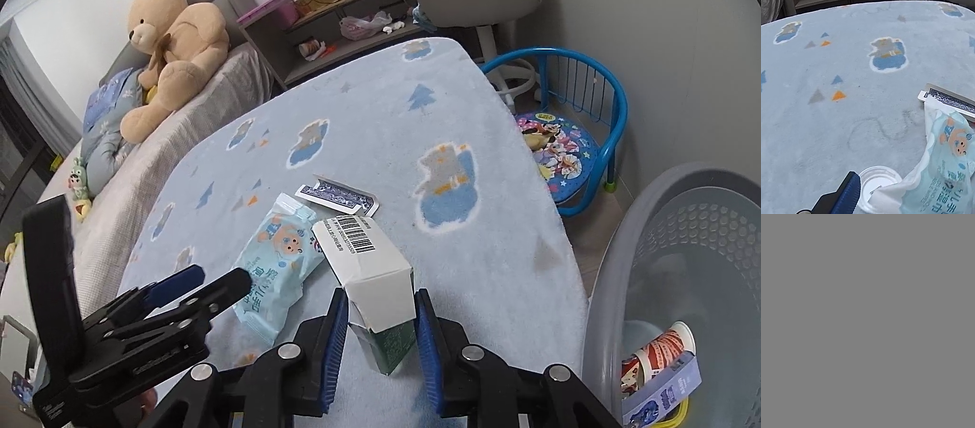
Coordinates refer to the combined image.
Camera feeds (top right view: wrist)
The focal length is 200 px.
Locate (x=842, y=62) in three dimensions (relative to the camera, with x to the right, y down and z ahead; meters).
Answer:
(-0.038, -0.061, 0.275)

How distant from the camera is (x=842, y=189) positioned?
0.10m

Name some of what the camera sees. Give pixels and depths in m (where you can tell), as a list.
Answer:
- white round lid [874, 183]
- light blue wet-wipe pack [946, 167]: 0.126 m
- flat blue-patterned card box [959, 106]

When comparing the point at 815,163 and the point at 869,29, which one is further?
the point at 869,29

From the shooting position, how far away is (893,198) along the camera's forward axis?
0.400 ft

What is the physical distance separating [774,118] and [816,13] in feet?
0.97

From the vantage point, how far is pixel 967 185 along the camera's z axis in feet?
0.40

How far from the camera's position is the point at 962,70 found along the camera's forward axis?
24.3 centimetres

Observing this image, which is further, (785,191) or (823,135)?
(823,135)

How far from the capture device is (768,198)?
159 mm

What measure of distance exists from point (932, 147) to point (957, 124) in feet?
0.11

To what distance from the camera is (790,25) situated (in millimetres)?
393

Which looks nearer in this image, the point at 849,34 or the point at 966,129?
the point at 966,129

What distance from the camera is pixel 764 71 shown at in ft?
0.95

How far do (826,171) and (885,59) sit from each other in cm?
16.6

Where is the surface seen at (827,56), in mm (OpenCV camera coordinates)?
(-62, -75, 290)

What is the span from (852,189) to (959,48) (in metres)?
0.27

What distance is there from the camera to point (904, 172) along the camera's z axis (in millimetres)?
162
